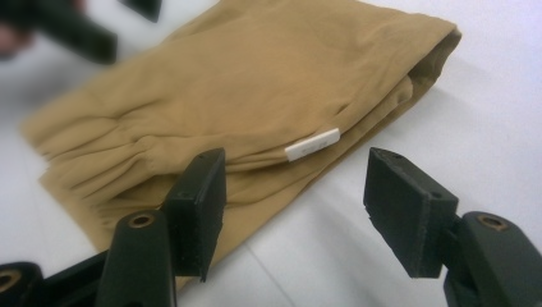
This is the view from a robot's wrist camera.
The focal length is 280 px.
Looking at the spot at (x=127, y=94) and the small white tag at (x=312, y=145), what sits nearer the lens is the small white tag at (x=312, y=145).
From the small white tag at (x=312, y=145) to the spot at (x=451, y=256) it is 7.0 centimeters.
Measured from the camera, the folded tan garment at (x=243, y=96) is 16.4 centimeters away.
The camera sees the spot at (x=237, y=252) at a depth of 13.8 centimeters.
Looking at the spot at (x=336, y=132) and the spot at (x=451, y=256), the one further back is the spot at (x=336, y=132).
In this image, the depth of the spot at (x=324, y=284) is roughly 12.3 centimeters.
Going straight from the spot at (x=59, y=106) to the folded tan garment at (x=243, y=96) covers 9.7 centimeters.
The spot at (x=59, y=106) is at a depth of 14.5 centimeters.
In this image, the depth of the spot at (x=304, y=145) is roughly 12.3 centimeters.
